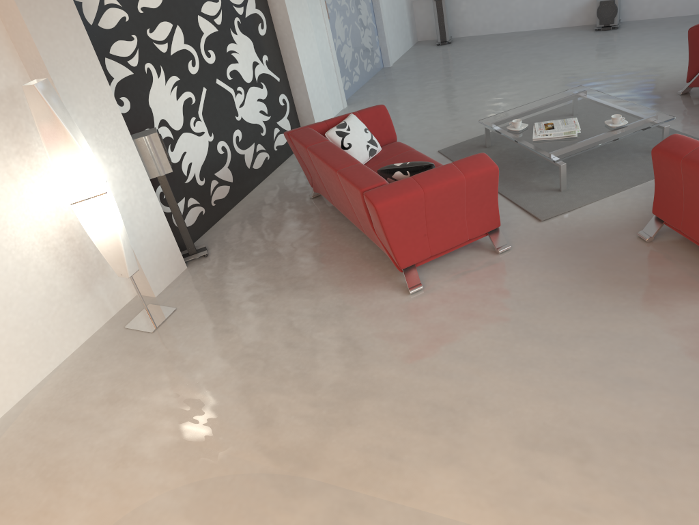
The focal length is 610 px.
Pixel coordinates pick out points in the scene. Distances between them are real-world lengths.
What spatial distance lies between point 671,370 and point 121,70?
411 centimetres

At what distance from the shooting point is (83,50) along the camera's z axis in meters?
3.96

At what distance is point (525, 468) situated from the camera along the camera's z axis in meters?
2.77

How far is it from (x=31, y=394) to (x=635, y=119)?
4921mm

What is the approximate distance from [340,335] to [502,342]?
1003 millimetres

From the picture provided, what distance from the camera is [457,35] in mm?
9076

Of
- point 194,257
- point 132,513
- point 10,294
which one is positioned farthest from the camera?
point 194,257

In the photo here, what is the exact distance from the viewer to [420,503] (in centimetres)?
274

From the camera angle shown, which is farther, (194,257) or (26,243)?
(194,257)

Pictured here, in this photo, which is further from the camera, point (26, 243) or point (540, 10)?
point (540, 10)

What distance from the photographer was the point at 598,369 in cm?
317

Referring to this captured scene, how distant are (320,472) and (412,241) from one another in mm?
1642

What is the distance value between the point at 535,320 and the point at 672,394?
85 centimetres

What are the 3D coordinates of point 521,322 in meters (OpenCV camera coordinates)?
(1.02, 0.36, 3.59)

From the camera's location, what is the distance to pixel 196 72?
17.0ft

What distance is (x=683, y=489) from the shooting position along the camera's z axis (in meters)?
2.54

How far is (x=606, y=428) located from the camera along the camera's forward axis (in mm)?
2863

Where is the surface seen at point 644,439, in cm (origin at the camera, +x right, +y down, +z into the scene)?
(135, 81, 277)

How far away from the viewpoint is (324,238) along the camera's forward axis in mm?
4914

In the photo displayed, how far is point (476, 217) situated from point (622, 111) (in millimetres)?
1931

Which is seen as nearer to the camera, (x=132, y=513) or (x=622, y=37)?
(x=132, y=513)

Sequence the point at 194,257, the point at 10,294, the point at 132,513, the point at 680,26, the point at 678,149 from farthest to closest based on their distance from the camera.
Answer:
the point at 680,26 → the point at 194,257 → the point at 10,294 → the point at 678,149 → the point at 132,513

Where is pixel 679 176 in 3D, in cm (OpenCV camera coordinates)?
(196, -51, 359)
